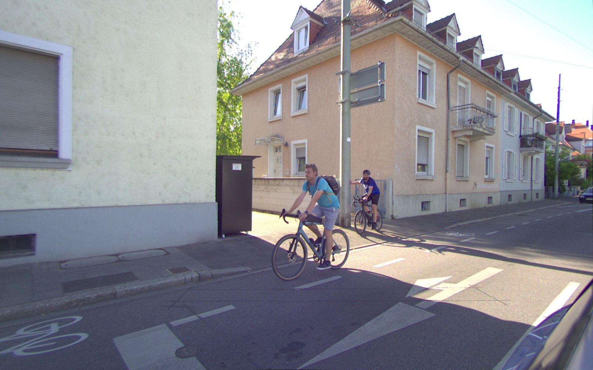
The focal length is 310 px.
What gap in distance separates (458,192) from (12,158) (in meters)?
17.1

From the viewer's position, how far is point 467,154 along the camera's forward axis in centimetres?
1703

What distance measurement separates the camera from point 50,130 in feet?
17.6

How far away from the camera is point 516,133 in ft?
73.2

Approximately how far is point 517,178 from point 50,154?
88.7 feet

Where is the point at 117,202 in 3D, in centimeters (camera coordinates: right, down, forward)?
(-338, 40, 593)

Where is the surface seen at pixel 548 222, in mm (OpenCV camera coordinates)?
(10132, 1560, 12130)

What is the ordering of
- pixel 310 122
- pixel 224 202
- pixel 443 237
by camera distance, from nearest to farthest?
pixel 224 202
pixel 443 237
pixel 310 122

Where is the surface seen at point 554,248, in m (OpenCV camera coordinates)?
(6.12, 1.51, 7.17)

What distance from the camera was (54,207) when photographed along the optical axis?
5272 millimetres

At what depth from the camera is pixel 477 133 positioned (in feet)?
55.2

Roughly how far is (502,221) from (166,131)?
12709 mm

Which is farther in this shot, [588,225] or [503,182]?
[503,182]

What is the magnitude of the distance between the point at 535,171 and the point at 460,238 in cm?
2342

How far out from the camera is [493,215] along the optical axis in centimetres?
1366

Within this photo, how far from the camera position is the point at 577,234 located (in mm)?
9253

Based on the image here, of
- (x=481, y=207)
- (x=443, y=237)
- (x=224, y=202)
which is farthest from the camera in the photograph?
(x=481, y=207)

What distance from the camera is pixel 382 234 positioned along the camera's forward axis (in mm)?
8838

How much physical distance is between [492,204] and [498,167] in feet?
8.41

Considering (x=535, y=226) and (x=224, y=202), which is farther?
(x=535, y=226)

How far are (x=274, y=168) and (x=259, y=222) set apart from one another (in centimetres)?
889

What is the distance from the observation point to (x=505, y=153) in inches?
818
